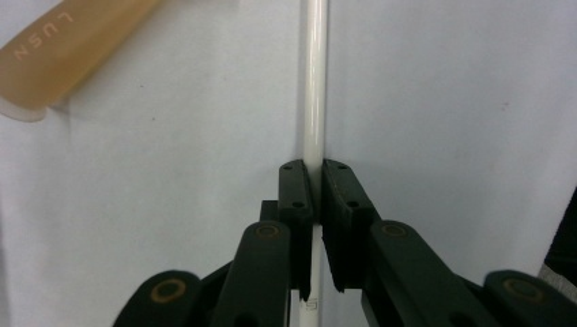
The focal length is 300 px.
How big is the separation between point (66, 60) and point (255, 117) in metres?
0.059

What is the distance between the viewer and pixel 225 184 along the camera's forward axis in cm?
10.8

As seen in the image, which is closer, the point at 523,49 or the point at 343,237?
the point at 343,237

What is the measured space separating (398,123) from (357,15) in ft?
0.123

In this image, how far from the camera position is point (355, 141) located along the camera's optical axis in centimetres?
10.3

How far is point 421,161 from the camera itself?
104mm

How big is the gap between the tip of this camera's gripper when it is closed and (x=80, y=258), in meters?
0.097

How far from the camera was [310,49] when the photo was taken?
95 millimetres

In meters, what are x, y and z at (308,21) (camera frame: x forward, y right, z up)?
(0.093, 0.006, 0.045)

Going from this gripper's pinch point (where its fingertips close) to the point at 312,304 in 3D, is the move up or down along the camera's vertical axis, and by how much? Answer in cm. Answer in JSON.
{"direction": "down", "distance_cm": 4.4}

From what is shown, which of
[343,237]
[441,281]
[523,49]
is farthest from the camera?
[523,49]

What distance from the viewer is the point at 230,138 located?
0.104 meters

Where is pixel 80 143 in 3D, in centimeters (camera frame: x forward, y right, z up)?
(10.5, -7.5, 0.7)

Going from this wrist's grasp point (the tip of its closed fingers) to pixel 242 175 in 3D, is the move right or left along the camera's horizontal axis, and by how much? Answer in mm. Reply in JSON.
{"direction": "left", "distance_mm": 26}

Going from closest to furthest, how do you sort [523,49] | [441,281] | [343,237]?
1. [441,281]
2. [343,237]
3. [523,49]

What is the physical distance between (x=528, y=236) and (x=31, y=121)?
0.186m

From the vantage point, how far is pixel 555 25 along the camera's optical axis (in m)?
0.092

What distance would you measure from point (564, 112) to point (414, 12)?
6.2cm

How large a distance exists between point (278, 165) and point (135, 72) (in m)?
0.058

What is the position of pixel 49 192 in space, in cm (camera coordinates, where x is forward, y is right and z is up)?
(11.0, -9.0, -1.1)

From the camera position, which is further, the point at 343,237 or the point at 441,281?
the point at 343,237

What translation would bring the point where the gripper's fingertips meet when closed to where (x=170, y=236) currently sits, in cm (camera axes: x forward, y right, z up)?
(0.0, -5.5, -2.1)

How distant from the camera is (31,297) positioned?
0.122 metres

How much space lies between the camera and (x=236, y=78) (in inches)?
3.88

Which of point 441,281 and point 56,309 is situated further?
point 56,309

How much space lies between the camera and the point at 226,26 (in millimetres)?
94
